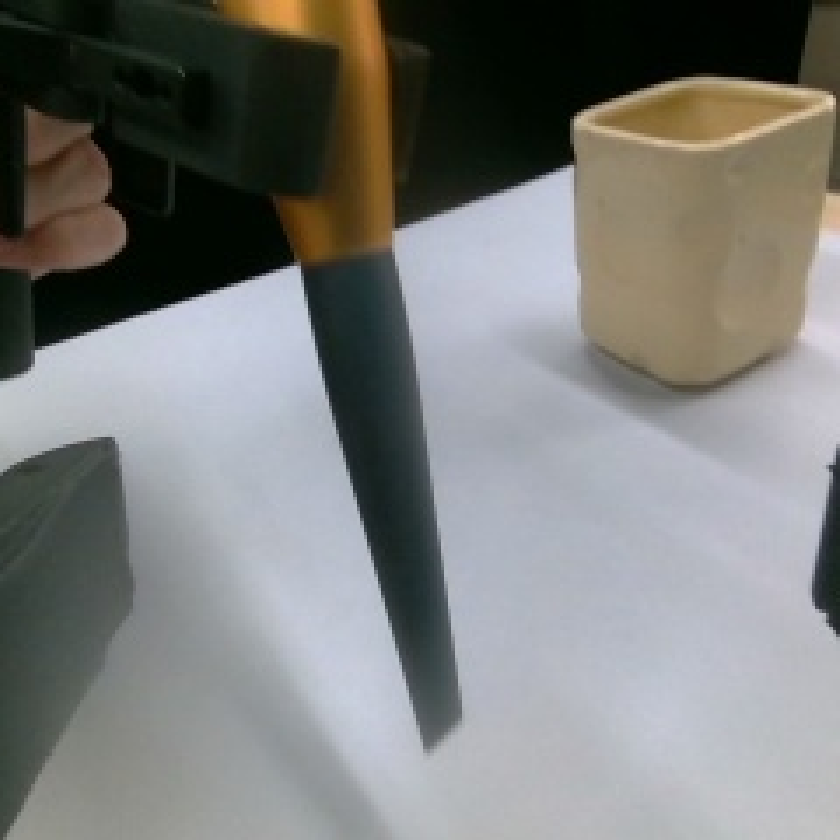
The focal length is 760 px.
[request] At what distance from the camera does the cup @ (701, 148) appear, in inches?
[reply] Approximately 10.6 inches.
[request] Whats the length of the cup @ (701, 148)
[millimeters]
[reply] Approximately 138 millimeters.
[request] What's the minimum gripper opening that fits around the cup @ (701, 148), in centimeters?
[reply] Approximately 9.7 centimeters.
